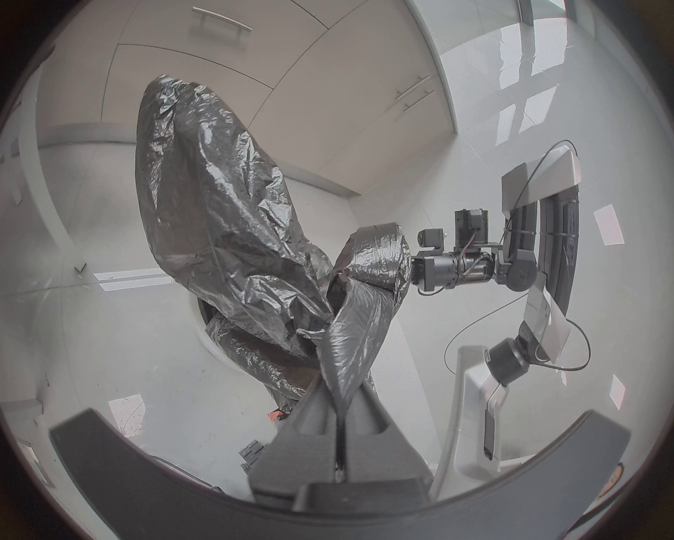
(1) In this photo, does pixel (342, 171) lie less than 200 centimetres from the point the shot was taken from?
Solution: yes
(2) Camera distance of pixel (388, 155)? I need it in cm. No need to be exact. Spell it out.
Solution: eighty-one centimetres
(3) Give me the range from the camera to pixel (250, 424). I need it in cm. No need to be exact. Spell it out.
Solution: thirty-two centimetres
(4) what depth is pixel (268, 145) at
I need it in cm. No need to be exact. Spell it out.
Solution: fifty-five centimetres
(5) From the camera's point of view, which is nearer: pixel (450, 225) or pixel (202, 405)?
Solution: pixel (202, 405)
(6) Let me know the depth of pixel (474, 304). I need it in cm. No need to be exact. Spell it out.
Solution: seventy-six centimetres
(7) Pixel (202, 405) to pixel (342, 171), how far? I need it in cm. No need to be exact. Spell it out.
Solution: one hundred centimetres
